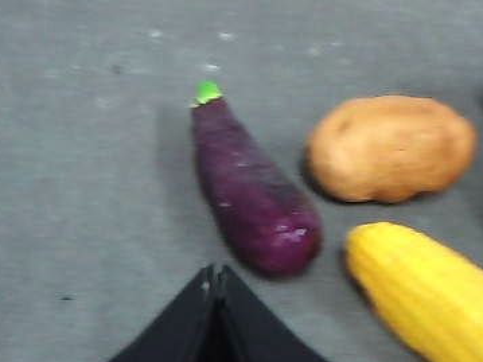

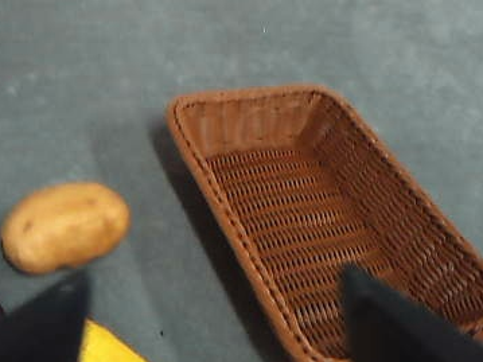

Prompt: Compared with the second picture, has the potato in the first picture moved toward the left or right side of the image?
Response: Right.

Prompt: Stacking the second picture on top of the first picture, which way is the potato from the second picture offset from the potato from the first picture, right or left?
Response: Left.

